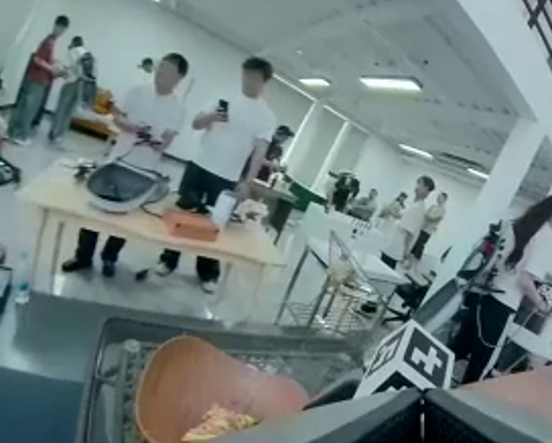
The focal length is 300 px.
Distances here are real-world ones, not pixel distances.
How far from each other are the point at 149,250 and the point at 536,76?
147.97 inches

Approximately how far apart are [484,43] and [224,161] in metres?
2.047

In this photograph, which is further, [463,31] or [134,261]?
[134,261]

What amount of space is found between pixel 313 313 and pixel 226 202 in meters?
0.930

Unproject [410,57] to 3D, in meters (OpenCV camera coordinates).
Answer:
(1.362, -1.898, 3.038)

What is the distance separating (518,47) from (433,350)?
263.9 centimetres

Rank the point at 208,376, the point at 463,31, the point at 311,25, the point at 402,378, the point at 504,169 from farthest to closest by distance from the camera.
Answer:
the point at 311,25
the point at 504,169
the point at 463,31
the point at 208,376
the point at 402,378

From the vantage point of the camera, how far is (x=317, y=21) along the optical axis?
355.1 centimetres

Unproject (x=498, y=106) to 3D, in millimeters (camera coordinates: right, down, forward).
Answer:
(2384, -1407, 2755)

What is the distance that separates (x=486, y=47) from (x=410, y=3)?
32.28 inches

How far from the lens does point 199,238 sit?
1718 mm

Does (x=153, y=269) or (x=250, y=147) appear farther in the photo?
(x=153, y=269)

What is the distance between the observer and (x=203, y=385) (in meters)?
0.498

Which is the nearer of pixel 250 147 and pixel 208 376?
pixel 208 376

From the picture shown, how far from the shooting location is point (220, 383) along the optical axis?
1.661 feet

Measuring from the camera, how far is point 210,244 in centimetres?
173.2

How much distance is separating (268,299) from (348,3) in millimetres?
2995

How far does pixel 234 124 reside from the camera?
7.411 feet

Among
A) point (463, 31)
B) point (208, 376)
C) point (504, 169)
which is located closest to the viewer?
point (208, 376)

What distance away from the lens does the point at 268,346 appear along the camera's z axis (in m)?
0.722

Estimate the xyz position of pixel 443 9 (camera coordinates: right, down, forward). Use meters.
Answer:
(0.967, -1.473, 1.633)

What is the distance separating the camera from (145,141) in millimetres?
2018

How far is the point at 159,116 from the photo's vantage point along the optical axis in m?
2.164
